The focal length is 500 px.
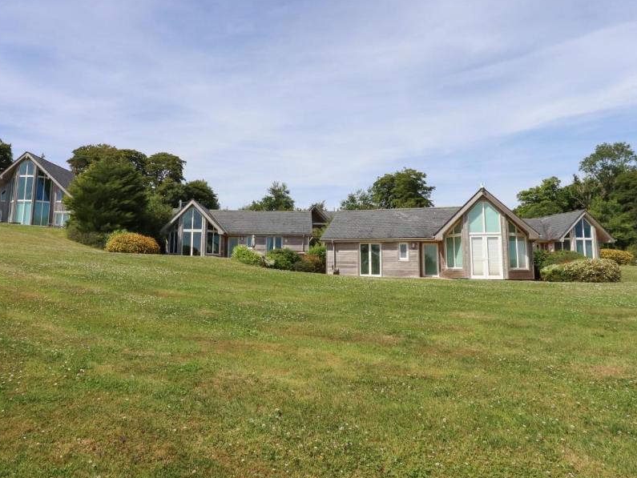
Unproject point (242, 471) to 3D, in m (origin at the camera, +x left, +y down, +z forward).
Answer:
(1.08, 3.19, 7.14)

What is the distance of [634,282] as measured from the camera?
108 feet

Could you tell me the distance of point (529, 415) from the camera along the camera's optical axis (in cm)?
966

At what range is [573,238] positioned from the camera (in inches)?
2050

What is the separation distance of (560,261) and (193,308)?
3326 cm

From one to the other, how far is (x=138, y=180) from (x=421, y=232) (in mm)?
25966

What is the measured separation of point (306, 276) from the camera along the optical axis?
29.9 m

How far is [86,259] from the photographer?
90.9 feet

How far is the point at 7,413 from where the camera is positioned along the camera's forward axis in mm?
7810

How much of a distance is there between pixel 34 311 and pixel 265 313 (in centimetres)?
704

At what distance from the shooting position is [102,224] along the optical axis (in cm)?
4328

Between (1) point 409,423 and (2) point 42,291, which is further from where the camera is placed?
(2) point 42,291

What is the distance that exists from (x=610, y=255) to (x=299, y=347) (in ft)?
174

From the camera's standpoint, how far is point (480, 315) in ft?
60.2

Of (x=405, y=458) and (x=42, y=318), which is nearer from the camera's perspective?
(x=405, y=458)

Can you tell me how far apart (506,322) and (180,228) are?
133ft

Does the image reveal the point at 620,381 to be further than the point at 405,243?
No

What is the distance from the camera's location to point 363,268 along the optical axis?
43895 mm

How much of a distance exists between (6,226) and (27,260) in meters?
25.5

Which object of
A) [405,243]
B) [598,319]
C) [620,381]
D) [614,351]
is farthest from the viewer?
[405,243]

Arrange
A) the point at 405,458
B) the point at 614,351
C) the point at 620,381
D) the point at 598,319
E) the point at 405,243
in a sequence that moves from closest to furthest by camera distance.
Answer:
the point at 405,458
the point at 620,381
the point at 614,351
the point at 598,319
the point at 405,243

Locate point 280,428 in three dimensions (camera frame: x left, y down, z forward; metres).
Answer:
(0.65, 3.05, 8.38)

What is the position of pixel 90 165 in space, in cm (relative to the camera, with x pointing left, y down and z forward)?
(2112, -680, 4442)
